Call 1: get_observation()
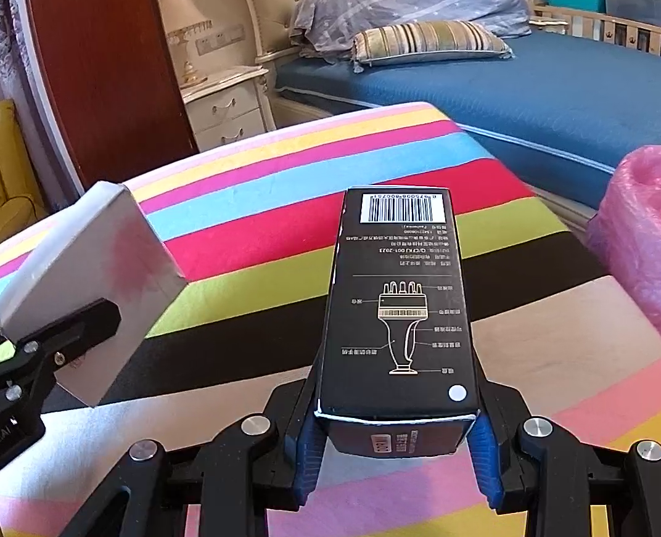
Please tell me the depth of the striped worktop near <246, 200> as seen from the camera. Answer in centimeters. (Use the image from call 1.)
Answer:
32.4 centimetres
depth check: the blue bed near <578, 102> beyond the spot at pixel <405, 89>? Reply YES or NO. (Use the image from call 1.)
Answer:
NO
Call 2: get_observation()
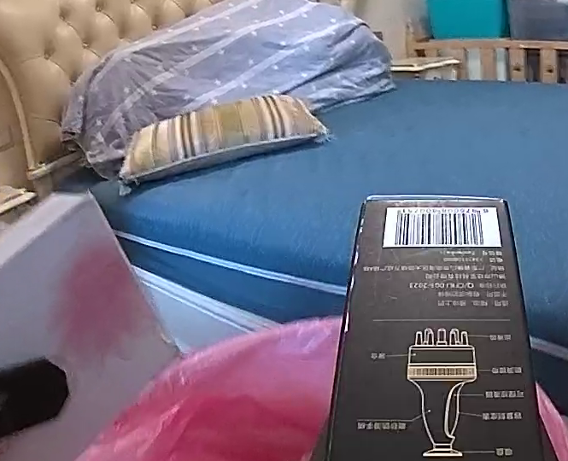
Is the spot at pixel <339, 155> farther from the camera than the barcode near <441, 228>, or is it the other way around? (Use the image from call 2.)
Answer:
the spot at pixel <339, 155>
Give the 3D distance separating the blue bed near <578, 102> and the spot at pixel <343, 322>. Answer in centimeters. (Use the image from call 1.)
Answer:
93.4 centimetres
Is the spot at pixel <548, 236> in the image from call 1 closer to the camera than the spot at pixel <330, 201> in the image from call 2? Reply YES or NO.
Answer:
YES
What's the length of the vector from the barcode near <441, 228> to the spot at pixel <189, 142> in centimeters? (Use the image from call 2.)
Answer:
127.6 centimetres
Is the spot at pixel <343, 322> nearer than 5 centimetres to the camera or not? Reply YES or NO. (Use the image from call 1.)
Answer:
NO
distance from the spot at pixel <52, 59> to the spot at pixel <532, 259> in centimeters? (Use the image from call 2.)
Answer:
188.5 centimetres
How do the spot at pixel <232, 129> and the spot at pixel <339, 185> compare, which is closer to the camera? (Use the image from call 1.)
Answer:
the spot at pixel <339, 185>
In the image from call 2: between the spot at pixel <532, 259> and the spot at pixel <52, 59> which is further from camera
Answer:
the spot at pixel <52, 59>
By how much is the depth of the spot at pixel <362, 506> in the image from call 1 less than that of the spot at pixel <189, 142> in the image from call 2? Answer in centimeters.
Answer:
122.1 centimetres
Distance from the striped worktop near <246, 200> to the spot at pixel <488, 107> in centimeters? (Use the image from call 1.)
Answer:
71.7 centimetres
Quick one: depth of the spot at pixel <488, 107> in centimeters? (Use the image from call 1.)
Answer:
79.0 centimetres
